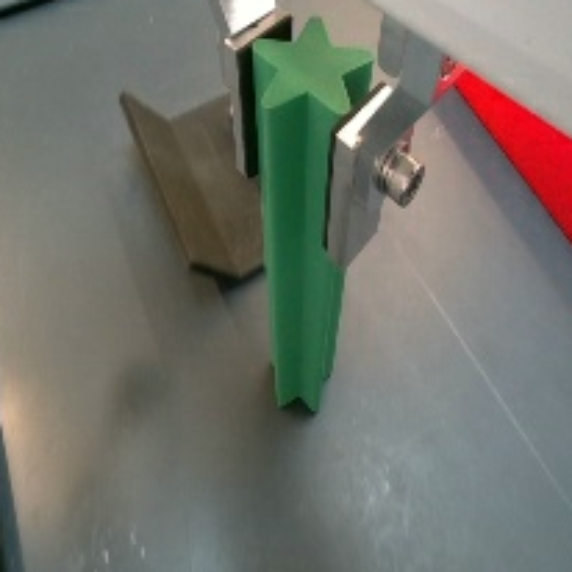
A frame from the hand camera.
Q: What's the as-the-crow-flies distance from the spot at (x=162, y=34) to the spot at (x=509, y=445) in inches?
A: 13.8 inches
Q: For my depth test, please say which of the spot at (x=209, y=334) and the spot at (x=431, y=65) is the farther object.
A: the spot at (x=209, y=334)
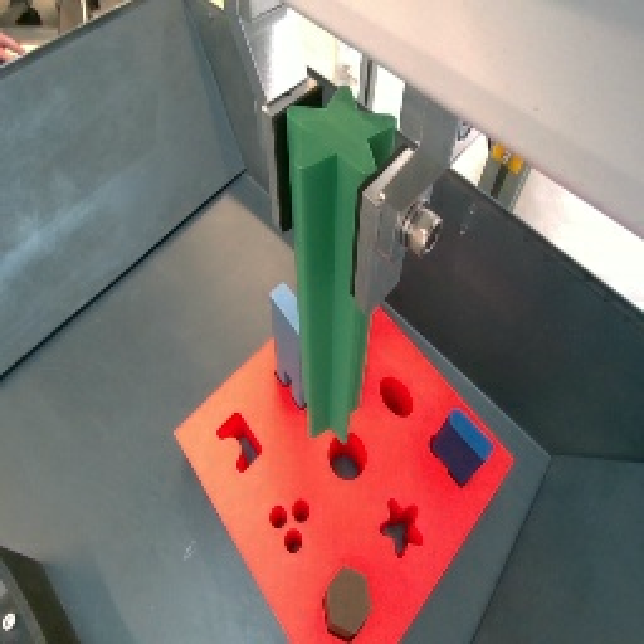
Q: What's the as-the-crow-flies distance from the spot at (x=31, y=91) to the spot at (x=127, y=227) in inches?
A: 5.8 inches
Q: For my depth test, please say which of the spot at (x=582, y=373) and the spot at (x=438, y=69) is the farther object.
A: the spot at (x=582, y=373)
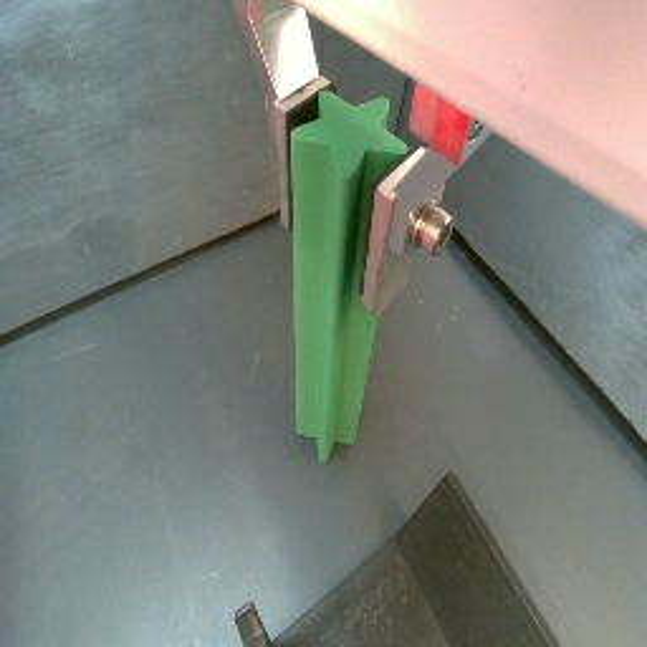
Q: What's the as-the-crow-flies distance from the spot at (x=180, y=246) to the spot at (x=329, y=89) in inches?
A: 7.7 inches
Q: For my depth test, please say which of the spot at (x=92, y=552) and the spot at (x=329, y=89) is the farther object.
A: the spot at (x=92, y=552)
